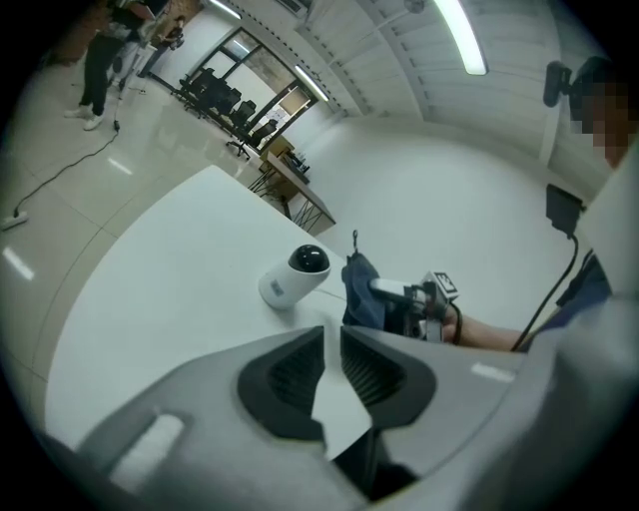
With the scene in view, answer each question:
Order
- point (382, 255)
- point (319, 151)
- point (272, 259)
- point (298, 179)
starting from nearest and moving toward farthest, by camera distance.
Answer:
point (272, 259) < point (382, 255) < point (298, 179) < point (319, 151)

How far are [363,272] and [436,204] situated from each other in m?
1.317

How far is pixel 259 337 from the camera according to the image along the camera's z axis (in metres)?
0.175

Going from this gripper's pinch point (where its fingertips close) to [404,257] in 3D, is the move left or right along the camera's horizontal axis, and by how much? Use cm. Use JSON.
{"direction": "right", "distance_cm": 60.5}

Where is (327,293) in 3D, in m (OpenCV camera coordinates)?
(0.005, 0.111, 0.411)

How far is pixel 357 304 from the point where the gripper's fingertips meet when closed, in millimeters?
113

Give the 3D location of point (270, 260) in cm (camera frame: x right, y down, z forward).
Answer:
(-11.8, 1.4, 30.4)

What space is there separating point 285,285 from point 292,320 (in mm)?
75

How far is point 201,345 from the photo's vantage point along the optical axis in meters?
0.113

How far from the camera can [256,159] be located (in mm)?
3381

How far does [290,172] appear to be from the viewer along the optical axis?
60.46 inches

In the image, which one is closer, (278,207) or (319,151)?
(278,207)

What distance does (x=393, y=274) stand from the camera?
109.3 centimetres

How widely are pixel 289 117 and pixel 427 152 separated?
14.031 feet

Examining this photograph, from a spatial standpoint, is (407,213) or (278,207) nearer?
(407,213)

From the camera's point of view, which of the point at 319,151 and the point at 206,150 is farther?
the point at 319,151

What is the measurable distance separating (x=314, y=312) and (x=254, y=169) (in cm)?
360.0

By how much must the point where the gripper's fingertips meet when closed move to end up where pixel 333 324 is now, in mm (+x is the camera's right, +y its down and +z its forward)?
(10, 112, 221)

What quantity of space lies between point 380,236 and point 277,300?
1258 millimetres

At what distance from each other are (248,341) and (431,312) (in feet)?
0.923

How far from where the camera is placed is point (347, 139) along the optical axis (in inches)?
103.75

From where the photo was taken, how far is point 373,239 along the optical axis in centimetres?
134.6

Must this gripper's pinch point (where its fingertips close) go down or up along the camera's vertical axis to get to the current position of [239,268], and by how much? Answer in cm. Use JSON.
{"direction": "up", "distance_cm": 2.9}

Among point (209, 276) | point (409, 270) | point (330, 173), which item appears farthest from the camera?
point (330, 173)

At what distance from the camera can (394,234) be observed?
4.064 feet

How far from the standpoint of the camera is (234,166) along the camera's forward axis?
2.254m

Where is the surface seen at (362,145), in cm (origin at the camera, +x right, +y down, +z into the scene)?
(62.3, -186.1, 219.9)
